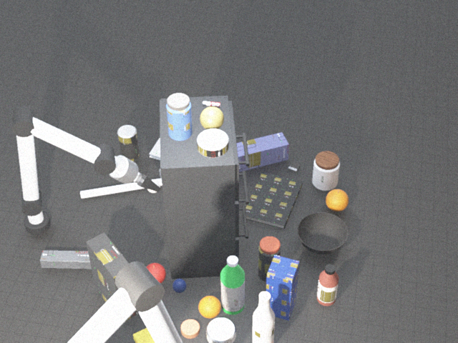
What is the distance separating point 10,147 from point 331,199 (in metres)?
1.16

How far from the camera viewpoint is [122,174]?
95.03 inches

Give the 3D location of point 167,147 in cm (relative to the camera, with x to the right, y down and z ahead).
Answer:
(-16.6, -6.5, 220.8)

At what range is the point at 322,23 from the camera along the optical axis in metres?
3.44

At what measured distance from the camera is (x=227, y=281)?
2288 millimetres

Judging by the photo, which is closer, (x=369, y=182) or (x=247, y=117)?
(x=369, y=182)

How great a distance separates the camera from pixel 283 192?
271.9 centimetres

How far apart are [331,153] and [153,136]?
665 millimetres

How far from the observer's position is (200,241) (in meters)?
2.37

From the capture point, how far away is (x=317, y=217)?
260.4 centimetres

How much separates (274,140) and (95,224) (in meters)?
0.68

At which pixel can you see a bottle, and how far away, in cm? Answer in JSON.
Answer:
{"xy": [263, 321], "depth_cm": 219.6}

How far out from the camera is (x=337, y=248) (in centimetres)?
249.4

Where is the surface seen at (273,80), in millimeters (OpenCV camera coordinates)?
(172, -356, 3169)

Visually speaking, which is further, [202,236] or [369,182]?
[369,182]

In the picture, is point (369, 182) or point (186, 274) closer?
point (186, 274)

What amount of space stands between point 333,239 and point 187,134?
665mm

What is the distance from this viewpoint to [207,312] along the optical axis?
234.6cm
